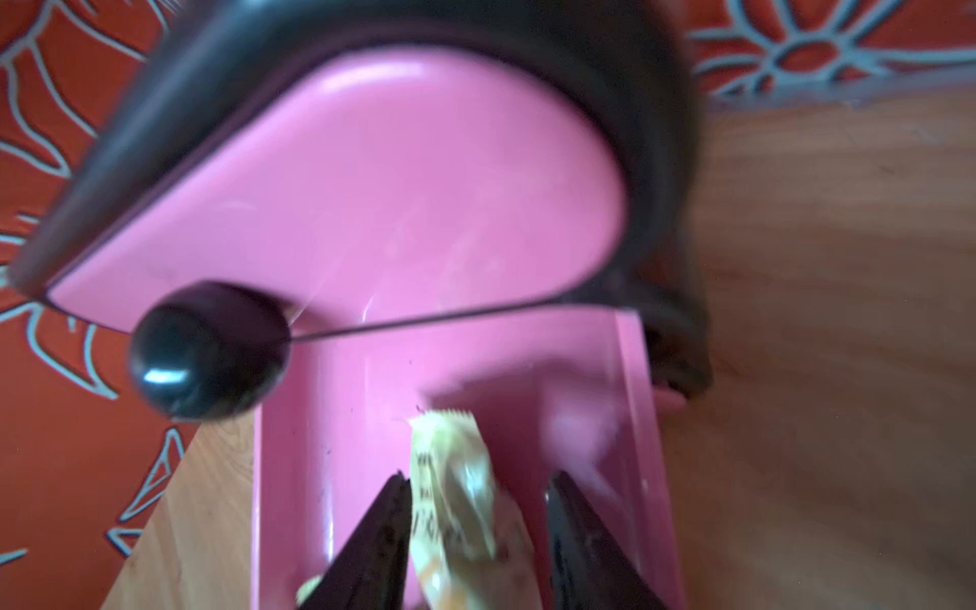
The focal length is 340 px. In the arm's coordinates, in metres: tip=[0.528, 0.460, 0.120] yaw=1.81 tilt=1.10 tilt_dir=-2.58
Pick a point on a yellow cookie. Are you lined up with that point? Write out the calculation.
Yellow cookie: at (453, 490)
Going straight down, the gripper lands at: (506, 496)
Error right in the image ≈ -0.013 m
Error up in the image ≈ 0.001 m
Image right, in the arm's axes = (cos(yaw), sin(yaw)) = (cos(1.81), sin(1.81)) = (-0.237, 0.972)
Image up, in the arm's axes = (-sin(yaw), cos(yaw)) = (-0.972, -0.237)
Move = error right · image right + error up · image up = -0.013 · (-0.237, 0.972) + 0.001 · (-0.972, -0.237) = (0.002, -0.013) m
New position = tip + move = (0.528, 0.460) + (0.002, -0.013) = (0.530, 0.447) m
Length of the move = √(0.002² + (-0.013)²) = 0.013 m
Lined up (within 0.02 m)? 0.013 < 0.02, so yes
